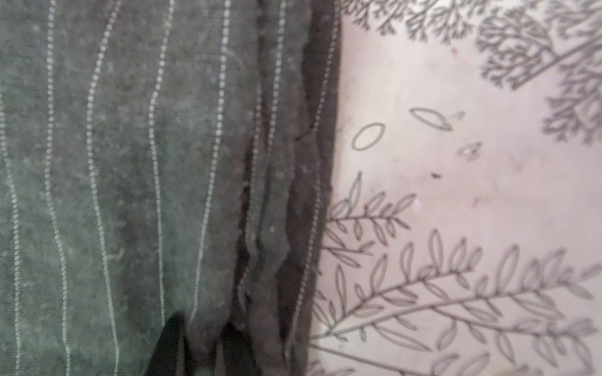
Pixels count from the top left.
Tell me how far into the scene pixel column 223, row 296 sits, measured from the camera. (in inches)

The depth is 3.5in.

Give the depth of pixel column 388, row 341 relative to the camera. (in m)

Maybe 0.098m.

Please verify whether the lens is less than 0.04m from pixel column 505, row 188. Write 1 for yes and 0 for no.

0

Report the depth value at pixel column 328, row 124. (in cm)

9.2cm or so.

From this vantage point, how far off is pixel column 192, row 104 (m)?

It's 0.079m away.

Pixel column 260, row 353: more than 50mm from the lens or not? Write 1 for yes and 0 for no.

1

